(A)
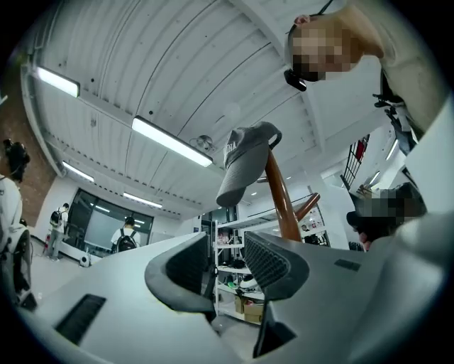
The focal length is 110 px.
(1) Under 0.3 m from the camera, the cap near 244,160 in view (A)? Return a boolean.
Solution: True
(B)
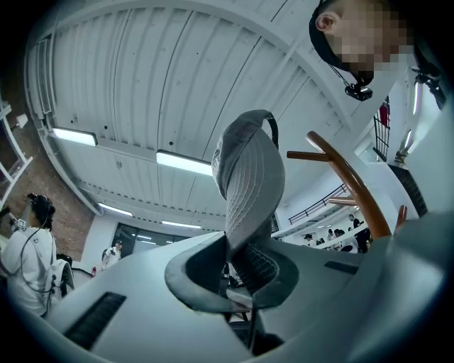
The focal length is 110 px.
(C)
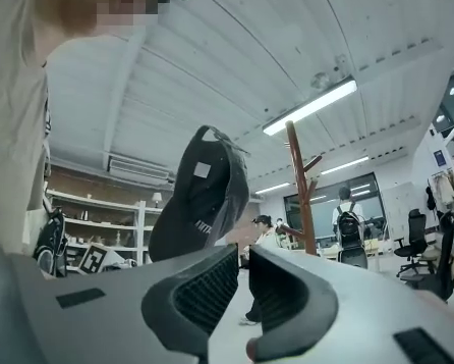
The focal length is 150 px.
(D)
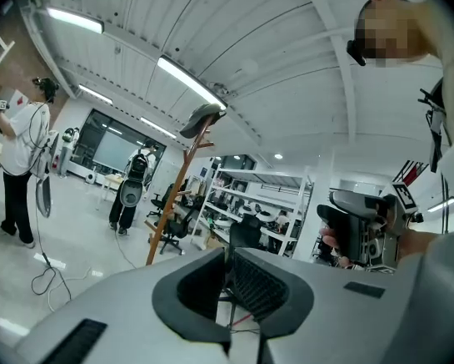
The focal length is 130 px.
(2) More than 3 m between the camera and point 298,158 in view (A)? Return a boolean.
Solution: False
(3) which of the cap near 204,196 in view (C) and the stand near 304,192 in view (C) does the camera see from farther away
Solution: The stand, it's more distant.
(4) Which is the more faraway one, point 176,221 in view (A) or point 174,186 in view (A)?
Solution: Point 176,221 in view (A).
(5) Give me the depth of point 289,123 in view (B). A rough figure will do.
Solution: Close to 1.3 m.
